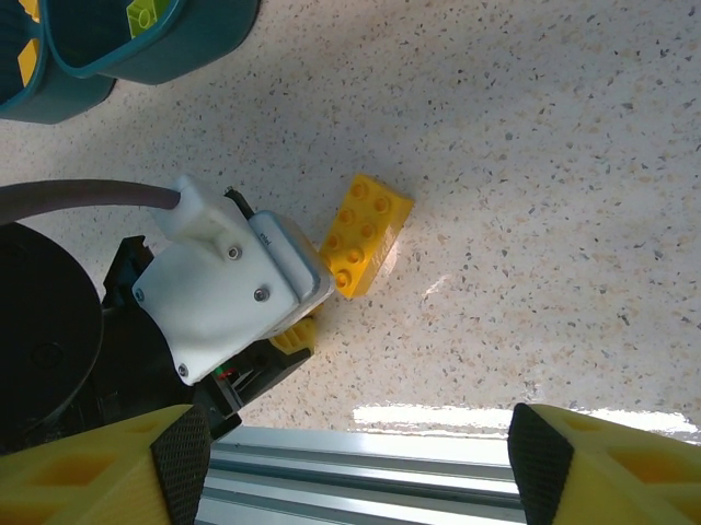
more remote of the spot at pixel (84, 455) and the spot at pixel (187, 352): the spot at pixel (187, 352)
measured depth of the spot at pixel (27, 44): 0.39 metres
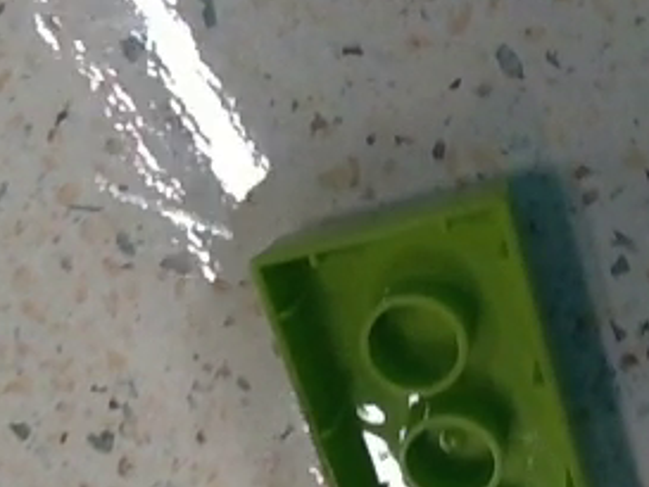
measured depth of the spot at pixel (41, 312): 0.14 metres
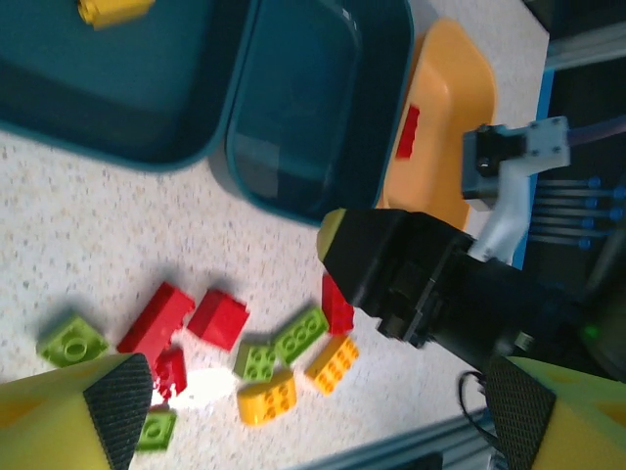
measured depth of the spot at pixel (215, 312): 0.31 metres
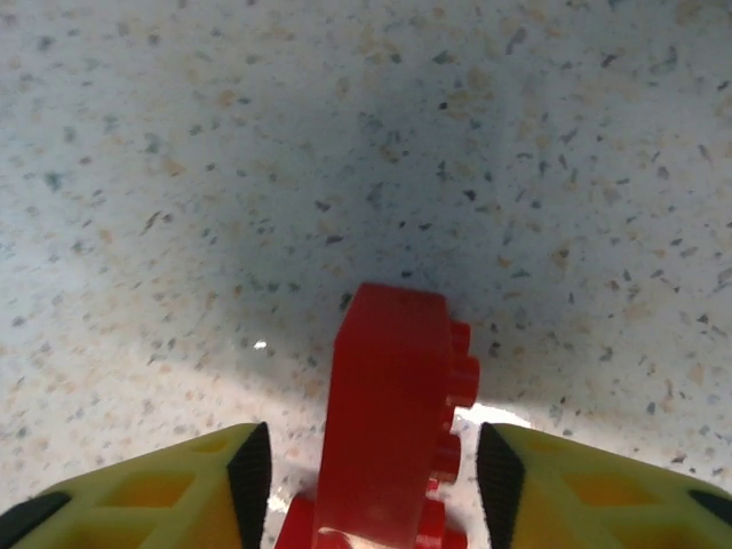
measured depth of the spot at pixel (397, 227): 0.10 metres
